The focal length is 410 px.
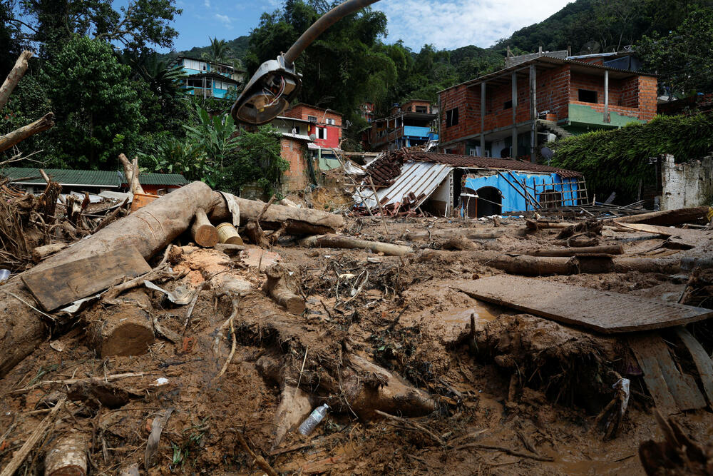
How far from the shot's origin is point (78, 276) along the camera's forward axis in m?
3.78

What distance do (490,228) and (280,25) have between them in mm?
29508

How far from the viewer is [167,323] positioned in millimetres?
3910

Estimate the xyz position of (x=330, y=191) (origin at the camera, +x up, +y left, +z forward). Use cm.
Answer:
(278, 156, 2478)

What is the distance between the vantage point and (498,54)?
58344mm

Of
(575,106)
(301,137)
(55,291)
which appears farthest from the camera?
(301,137)

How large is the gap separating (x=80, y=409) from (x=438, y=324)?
9.36 ft

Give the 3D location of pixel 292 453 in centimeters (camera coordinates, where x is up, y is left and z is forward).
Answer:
(-135, 40, 260)

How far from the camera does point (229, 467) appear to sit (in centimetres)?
252

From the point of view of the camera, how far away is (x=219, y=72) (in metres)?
44.1

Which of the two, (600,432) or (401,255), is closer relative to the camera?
(600,432)

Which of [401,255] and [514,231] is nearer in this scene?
[401,255]

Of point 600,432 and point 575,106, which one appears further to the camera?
point 575,106

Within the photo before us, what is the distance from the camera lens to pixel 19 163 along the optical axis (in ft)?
61.5

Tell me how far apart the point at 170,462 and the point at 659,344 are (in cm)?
317

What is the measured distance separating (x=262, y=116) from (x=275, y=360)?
184cm

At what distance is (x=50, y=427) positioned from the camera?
250 cm

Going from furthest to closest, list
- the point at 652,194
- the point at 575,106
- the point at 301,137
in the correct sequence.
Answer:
the point at 301,137 → the point at 575,106 → the point at 652,194

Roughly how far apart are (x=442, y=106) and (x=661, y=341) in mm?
25133

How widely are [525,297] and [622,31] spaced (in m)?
50.4

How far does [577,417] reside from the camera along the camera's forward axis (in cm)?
264

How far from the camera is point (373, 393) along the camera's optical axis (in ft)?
9.57

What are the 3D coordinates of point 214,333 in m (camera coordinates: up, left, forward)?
(-0.88, 1.31, 3.82)
